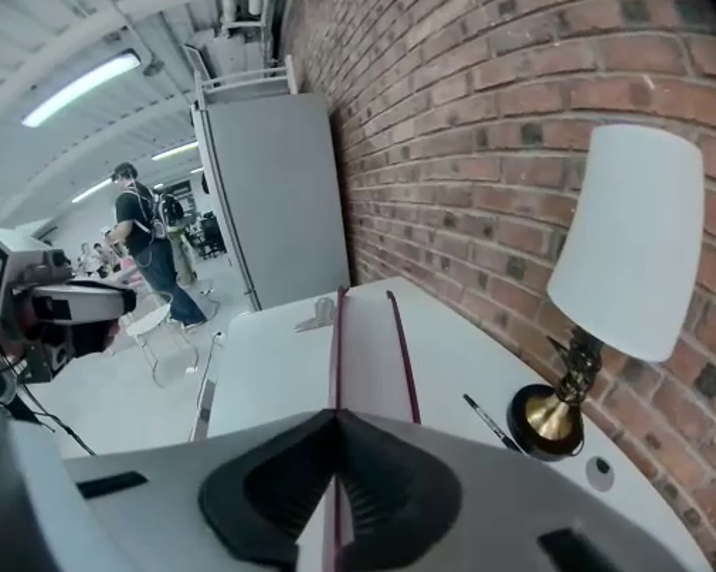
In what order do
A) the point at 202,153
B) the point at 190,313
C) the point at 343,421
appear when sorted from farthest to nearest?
the point at 190,313 > the point at 202,153 > the point at 343,421

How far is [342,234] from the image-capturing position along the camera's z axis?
1.026 meters

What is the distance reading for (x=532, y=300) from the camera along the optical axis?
347mm

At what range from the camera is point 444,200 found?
500 mm

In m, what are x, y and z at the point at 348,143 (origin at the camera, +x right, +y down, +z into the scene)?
(-0.033, -0.630, 0.866)

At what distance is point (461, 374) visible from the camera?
1.213 feet

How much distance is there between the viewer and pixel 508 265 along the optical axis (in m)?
0.385

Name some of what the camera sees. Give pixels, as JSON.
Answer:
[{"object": "lamp", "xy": [624, 239]}]

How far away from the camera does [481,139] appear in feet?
1.157

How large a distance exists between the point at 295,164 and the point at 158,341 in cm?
232.1

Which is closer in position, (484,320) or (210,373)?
(484,320)

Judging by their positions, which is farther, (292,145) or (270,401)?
(292,145)

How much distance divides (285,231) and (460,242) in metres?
0.715

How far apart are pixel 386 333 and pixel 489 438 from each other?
27.9 centimetres

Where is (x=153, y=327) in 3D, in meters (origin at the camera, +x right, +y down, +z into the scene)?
(-1.466, 0.273, 1.133)

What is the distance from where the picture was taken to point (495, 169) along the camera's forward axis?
352 mm

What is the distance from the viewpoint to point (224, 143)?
67.9cm

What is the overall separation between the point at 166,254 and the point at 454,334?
2.533 m
